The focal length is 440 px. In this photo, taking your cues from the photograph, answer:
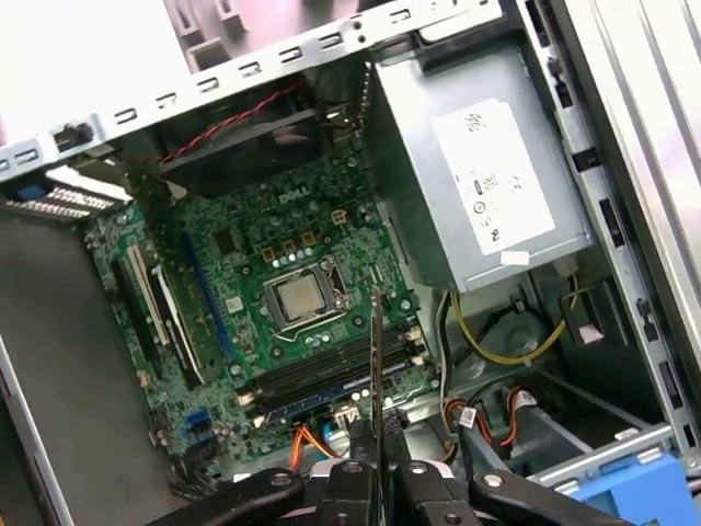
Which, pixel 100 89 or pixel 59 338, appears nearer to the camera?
pixel 59 338

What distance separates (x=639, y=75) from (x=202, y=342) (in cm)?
31.5

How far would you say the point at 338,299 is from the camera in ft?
1.223

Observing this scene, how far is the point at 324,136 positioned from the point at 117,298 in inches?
8.73

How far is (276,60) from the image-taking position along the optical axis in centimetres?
21.7

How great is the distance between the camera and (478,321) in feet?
1.271

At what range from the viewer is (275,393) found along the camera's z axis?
36.8 cm

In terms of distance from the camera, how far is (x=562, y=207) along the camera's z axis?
0.772ft

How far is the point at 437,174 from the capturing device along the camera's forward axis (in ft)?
0.770

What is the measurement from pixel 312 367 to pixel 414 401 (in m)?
0.096

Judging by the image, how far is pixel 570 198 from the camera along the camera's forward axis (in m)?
0.235

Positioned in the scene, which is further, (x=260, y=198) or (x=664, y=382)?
(x=260, y=198)

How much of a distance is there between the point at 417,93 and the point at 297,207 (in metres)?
0.168

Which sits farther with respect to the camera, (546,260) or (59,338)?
(59,338)

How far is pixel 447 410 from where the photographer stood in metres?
0.358

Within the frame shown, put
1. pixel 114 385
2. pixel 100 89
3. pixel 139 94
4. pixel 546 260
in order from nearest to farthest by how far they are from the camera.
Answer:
pixel 139 94 < pixel 546 260 < pixel 114 385 < pixel 100 89

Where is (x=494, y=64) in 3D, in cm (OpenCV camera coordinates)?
(7.9, -11.1, 23.4)

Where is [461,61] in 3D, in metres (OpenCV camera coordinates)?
(0.061, -0.112, 0.234)

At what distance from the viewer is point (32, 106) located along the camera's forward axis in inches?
14.99

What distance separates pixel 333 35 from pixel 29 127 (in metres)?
0.320

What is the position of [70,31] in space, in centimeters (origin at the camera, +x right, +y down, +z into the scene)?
(-24.7, -21.1, 38.2)

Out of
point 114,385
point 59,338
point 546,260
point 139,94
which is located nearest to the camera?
point 139,94
